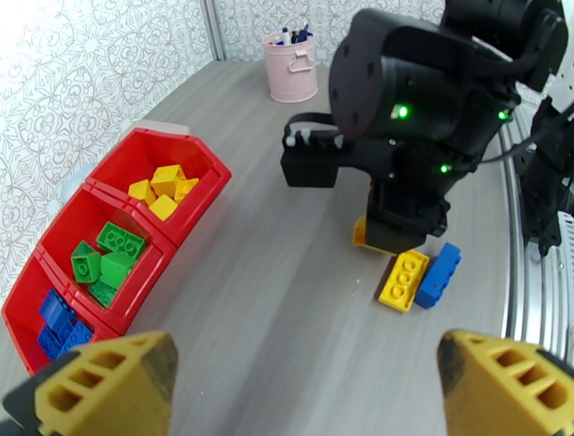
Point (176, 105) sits 0.578 meters from the camera.
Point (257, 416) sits 0.221 meters from the camera.
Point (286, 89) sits 0.506 meters from the camera.
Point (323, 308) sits 0.287 meters from the camera.
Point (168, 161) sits 0.409 meters from the camera.
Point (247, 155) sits 0.443 meters from the camera.
